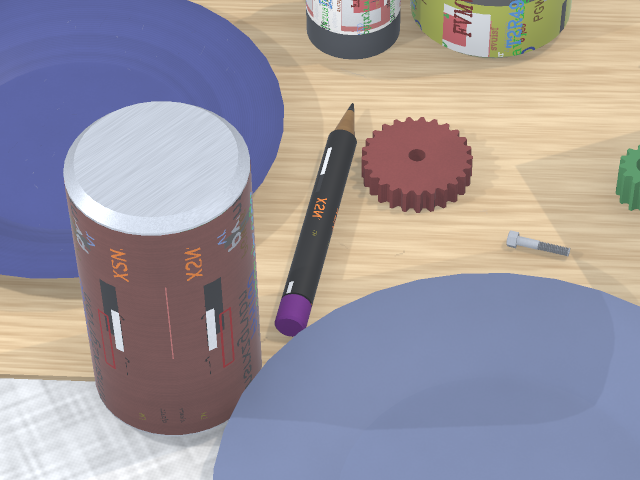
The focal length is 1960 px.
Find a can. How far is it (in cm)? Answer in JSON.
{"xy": [166, 264], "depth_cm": 68.2}
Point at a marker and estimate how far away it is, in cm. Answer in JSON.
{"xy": [317, 228], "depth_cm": 81.6}
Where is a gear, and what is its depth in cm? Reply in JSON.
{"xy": [416, 164], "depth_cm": 84.3}
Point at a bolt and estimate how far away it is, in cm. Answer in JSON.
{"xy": [535, 244], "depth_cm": 81.9}
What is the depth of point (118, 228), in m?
0.672
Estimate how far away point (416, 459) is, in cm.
74.5
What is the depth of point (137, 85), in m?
0.890
